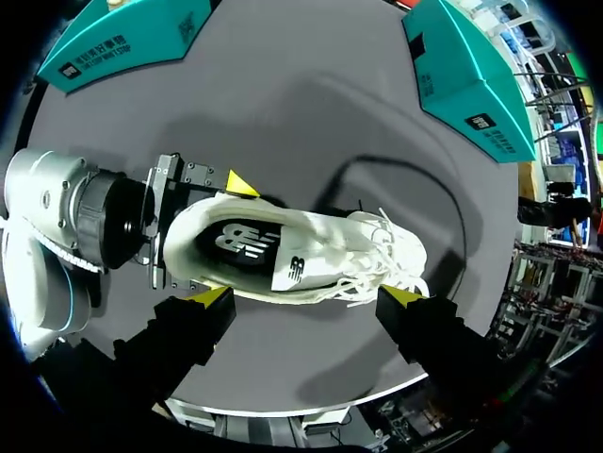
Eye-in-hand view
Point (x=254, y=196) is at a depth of 193 mm.
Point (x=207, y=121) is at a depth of 206 mm.
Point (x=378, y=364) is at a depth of 294 mm.
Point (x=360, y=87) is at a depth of 245 mm.
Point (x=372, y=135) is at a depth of 253 mm.
